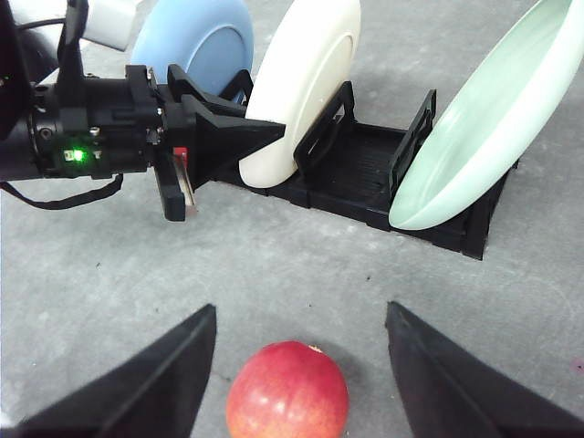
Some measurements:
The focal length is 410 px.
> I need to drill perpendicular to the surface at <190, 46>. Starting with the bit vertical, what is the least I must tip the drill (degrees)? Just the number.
78
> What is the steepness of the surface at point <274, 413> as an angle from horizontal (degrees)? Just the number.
11
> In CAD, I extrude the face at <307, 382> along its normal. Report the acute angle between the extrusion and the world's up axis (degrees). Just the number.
25
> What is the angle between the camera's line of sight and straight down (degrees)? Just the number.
41
